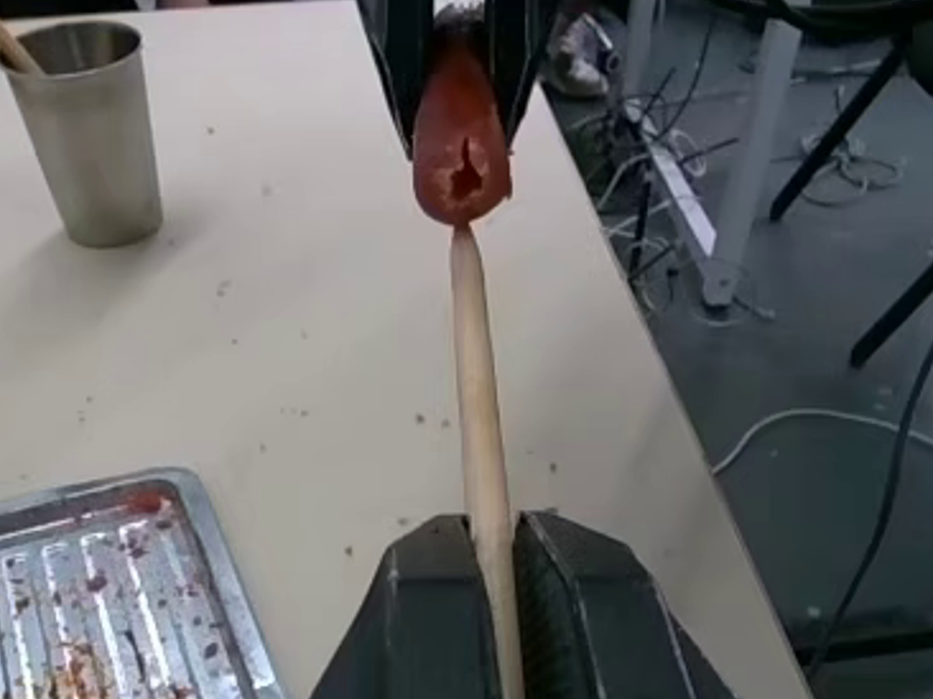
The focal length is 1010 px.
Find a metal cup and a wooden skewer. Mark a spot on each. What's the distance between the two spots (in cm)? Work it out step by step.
Metal cup: pixel (95, 128), depth ≈ 44.5 cm
Wooden skewer: pixel (480, 409), depth ≈ 11.2 cm
Difference across the image ≈ 21.2 cm
Depth difference = 44.5 - 11.2 = 33.3 cm
Straight-line distance = √(difference across the image² + depth difference²) = √(21.2² + 33.3²) = 39.5 cm
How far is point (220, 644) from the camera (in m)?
0.300
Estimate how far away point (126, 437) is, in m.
0.381
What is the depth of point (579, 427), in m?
0.384
